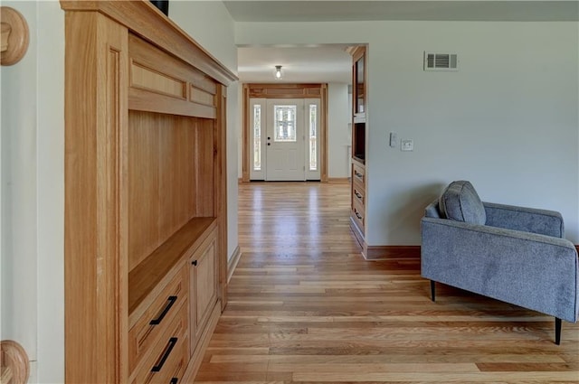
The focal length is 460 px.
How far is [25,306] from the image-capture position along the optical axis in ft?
3.13

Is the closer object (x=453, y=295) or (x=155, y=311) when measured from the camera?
(x=155, y=311)

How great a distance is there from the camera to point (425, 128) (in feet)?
14.3

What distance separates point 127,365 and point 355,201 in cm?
458

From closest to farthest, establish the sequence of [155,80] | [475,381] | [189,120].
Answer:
[155,80] → [475,381] → [189,120]

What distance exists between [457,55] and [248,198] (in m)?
4.99

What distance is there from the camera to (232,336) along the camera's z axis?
2807 mm

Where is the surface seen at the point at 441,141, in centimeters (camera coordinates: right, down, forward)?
(144, -48, 438)

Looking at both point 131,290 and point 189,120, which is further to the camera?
point 189,120

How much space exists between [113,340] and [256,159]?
32.5ft

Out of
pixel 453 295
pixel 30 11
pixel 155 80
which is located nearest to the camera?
pixel 30 11

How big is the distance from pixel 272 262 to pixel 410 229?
138 centimetres

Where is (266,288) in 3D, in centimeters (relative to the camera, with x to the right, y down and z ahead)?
(-18, 77, 368)

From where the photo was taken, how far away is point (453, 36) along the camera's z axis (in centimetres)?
427

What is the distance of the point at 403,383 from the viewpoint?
2289mm

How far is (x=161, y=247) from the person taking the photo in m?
2.16

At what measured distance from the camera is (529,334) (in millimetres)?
2844

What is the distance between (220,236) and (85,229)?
6.22ft

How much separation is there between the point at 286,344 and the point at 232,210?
1749 millimetres

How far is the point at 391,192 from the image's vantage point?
175 inches

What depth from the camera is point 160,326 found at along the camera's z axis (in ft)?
5.66

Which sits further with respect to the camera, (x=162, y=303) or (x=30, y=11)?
(x=162, y=303)

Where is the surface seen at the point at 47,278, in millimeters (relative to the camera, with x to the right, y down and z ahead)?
(-556, 200, 1059)
